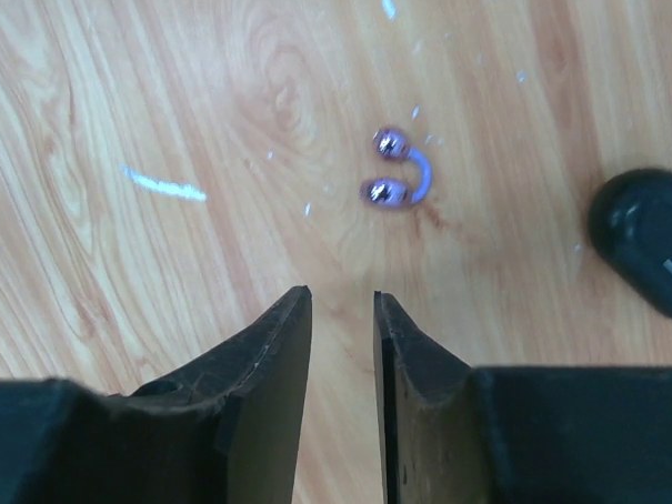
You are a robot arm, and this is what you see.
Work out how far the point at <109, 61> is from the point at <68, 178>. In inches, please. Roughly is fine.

about 2 inches

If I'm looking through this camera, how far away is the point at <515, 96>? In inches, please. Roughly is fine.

about 7 inches

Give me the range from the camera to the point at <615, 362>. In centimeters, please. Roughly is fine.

about 19 centimeters

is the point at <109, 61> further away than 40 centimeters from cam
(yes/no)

no

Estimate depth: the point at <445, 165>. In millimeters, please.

about 178 millimeters

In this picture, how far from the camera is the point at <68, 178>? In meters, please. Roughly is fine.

about 0.19 meters

